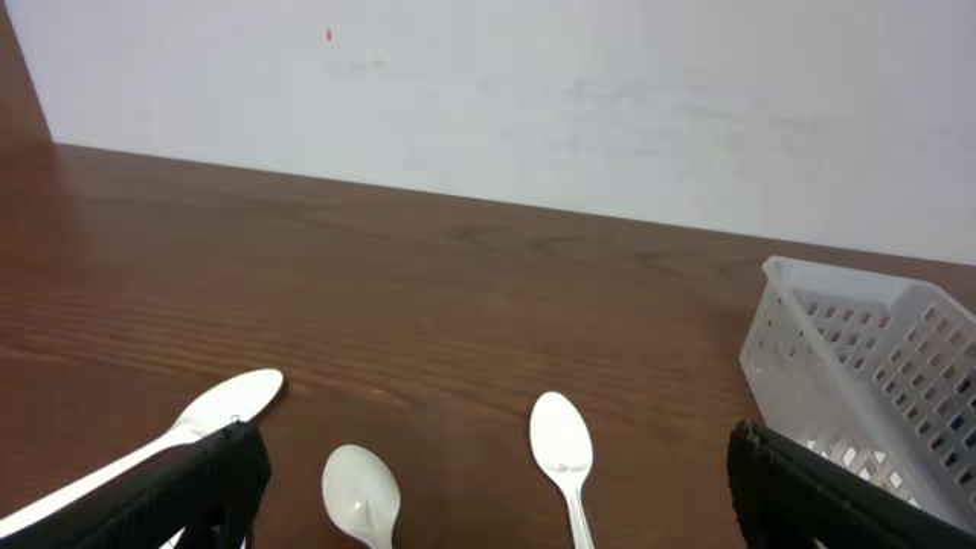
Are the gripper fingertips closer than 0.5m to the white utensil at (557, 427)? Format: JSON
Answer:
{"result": true}
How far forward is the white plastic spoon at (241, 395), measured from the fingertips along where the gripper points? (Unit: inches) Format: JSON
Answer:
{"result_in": 6.4}
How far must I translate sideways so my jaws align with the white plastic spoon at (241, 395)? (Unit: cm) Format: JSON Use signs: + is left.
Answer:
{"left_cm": 15.0}
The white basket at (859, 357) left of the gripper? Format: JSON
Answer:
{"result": false}
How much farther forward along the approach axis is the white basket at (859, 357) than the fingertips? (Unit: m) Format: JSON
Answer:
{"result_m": 0.243}
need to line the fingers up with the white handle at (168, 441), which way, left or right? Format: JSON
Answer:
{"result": "left"}
